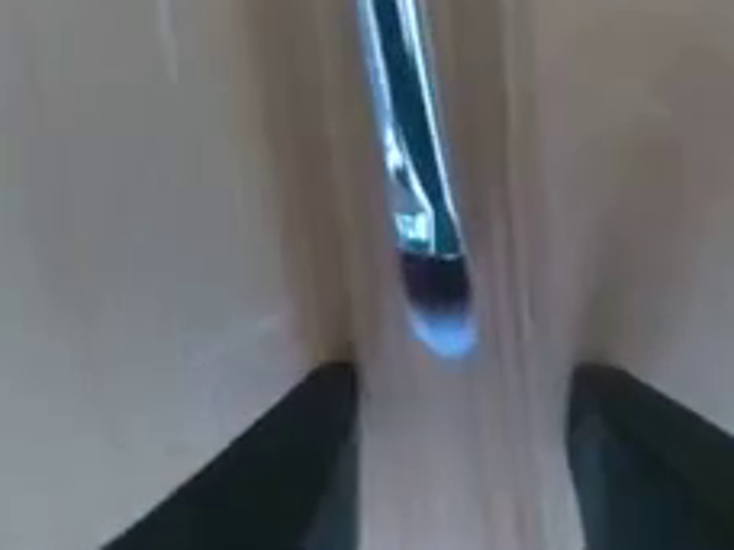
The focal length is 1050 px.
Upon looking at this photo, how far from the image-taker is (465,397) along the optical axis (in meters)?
0.111

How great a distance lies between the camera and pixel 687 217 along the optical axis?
0.342ft

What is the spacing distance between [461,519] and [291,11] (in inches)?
2.29

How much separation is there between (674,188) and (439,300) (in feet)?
0.085

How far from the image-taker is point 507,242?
0.346ft

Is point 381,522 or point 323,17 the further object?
point 381,522

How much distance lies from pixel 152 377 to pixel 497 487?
0.129 feet

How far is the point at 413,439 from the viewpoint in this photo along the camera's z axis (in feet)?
0.373

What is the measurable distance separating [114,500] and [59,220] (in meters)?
0.036

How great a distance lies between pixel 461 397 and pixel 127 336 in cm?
3.6

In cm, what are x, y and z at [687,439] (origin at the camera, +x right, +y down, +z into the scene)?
(2.6, 1.3, 8.6)

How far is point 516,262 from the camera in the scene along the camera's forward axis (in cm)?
10.7

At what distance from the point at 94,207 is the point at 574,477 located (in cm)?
5.7

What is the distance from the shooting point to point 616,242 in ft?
0.347

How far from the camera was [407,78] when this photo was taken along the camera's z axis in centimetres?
9.8

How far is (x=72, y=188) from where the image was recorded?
10.6 cm

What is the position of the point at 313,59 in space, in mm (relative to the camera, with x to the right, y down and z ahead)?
(-5, -20, 98)

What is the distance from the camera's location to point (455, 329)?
0.108 m

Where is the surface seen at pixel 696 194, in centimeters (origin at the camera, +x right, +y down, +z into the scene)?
(3.2, -0.8, 10.2)
